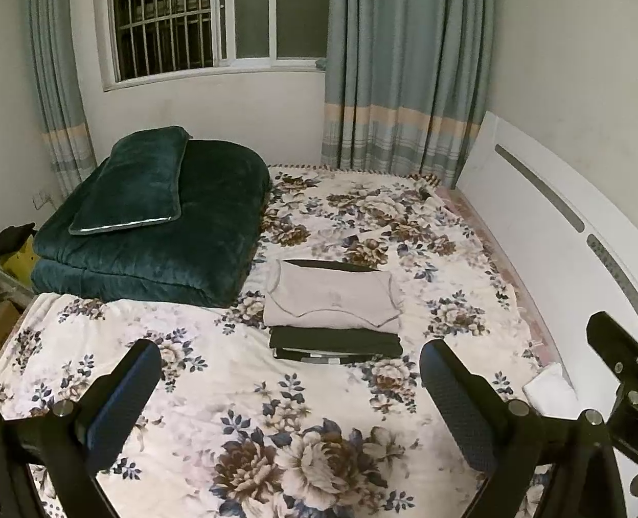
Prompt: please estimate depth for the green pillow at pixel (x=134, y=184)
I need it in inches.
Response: Approx. 34.2 in.

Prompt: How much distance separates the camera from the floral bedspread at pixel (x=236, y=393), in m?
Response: Approx. 0.655 m.

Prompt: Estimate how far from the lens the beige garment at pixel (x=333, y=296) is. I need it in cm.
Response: Approx. 71.2 cm.

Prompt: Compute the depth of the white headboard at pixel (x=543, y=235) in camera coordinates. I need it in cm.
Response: Approx. 95.3 cm.

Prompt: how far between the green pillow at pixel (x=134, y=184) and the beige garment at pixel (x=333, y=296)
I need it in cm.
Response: Approx. 72.6 cm.

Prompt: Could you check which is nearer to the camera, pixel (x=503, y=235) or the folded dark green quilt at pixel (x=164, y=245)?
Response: The folded dark green quilt at pixel (x=164, y=245).

